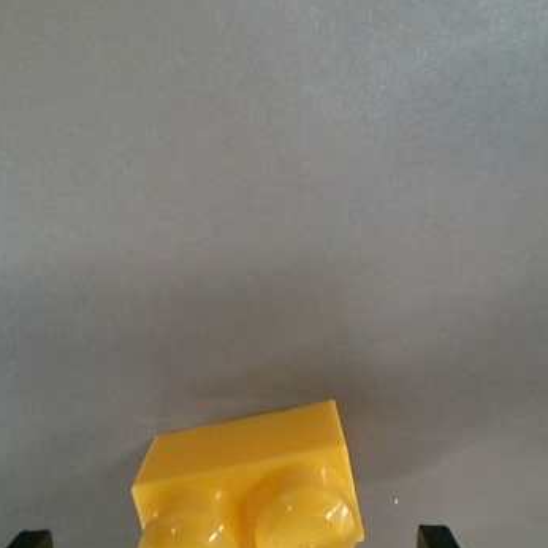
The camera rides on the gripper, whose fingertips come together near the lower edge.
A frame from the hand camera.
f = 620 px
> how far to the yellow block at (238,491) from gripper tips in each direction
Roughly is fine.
left: 0 centimeters; up: 1 centimeter; forward: 1 centimeter
